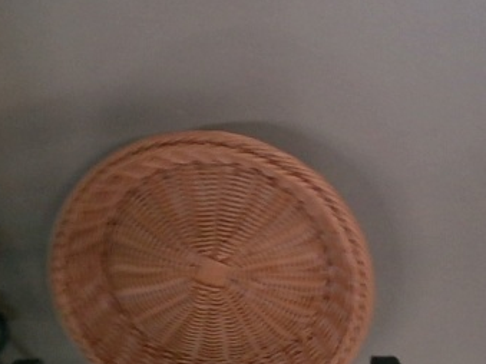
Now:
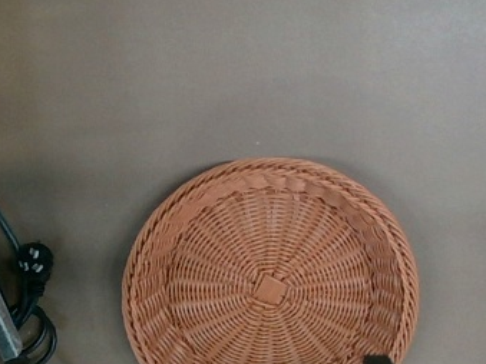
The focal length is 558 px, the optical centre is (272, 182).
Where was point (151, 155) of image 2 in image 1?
[68, 136]
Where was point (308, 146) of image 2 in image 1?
[237, 111]
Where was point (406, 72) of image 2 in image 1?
[341, 11]
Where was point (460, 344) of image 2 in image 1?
[439, 318]
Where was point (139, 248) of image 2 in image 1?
[57, 239]
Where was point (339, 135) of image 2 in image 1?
[270, 94]
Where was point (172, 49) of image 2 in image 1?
[70, 15]
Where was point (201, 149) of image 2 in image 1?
[120, 125]
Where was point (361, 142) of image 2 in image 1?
[298, 100]
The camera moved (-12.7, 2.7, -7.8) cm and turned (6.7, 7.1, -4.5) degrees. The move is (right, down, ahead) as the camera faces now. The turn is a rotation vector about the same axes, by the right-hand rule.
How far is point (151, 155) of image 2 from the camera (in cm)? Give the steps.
In image 1: (68, 136)
Lens distortion: small
With the camera's turn undone = (68, 136) rotated by (-6.7, -7.1, 4.5) degrees = (-11, 181)
Parallax in x = -11 - 151 = -162 px
Pixels from centre = -11 - 272 = -283 px
Depth = (focal length * move right - pixels from centre * move ahead) / parallax = (558 * (-12.7) - (-283) * (-7.8)) / (-162) = (-7086.6 - 2207.4) / (-162) = -9294 / (-162) = 57.4 cm
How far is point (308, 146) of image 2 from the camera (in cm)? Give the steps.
In image 1: (237, 111)
Lens distortion: small
With the camera's turn undone = (237, 111) rotated by (-6.7, -7.1, 4.5) degrees = (170, 171)
Parallax in x = 170 - 308 = -138 px
Pixels from centre = 170 - 272 = -102 px
Depth = (focal length * move right - pixels from centre * move ahead) / parallax = (558 * (-12.7) - (-102) * (-7.8)) / (-138) = (-7086.6 - 795.6) / (-138) = -7882.2 / (-138) = 57.1 cm
